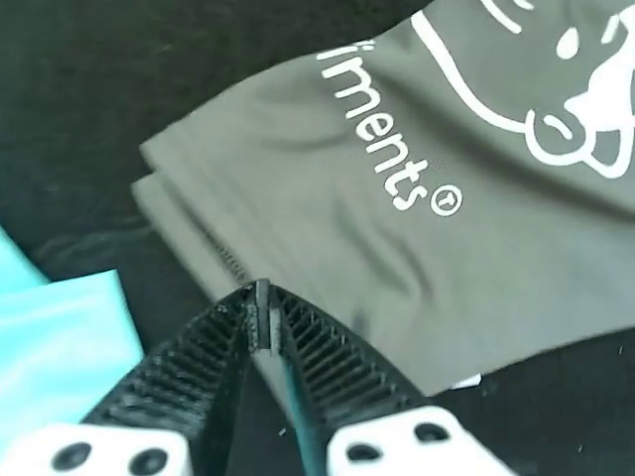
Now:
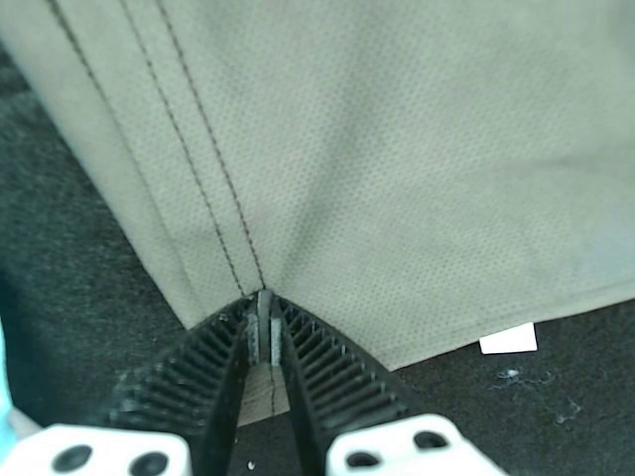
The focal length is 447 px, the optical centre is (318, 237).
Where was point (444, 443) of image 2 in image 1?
on the gripper
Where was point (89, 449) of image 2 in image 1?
on the gripper
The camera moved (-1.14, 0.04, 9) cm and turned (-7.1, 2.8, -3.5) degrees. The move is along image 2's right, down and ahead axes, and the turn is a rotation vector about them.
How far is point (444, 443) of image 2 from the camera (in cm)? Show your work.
In image 1: it moves with the camera, so can't triangulate
Depth by eye ≈ 9.0 cm
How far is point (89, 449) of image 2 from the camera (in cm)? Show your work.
In image 1: it moves with the camera, so can't triangulate
Depth by eye ≈ 8.4 cm
